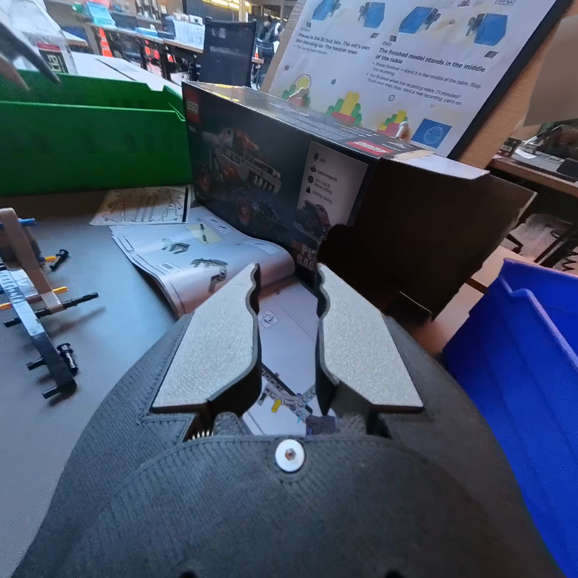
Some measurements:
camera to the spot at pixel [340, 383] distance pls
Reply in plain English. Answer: The spot at pixel [340, 383] has a depth from the camera of 6.9 cm.
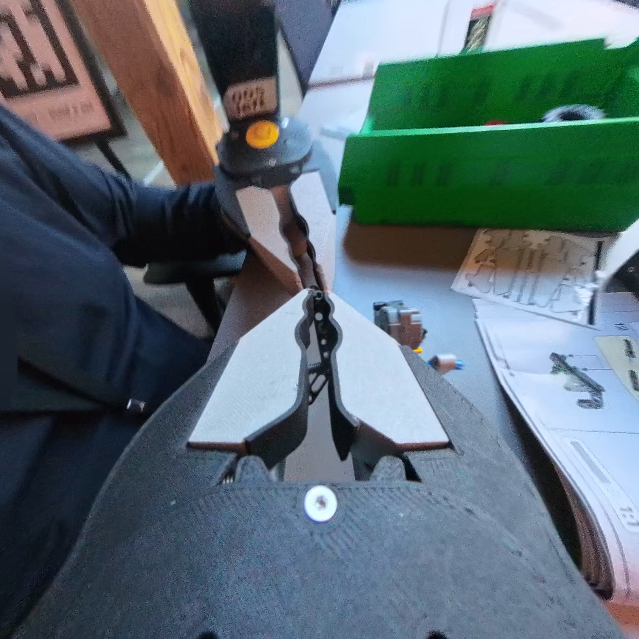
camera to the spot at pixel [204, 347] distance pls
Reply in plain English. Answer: The spot at pixel [204, 347] has a depth from the camera of 40.4 cm.
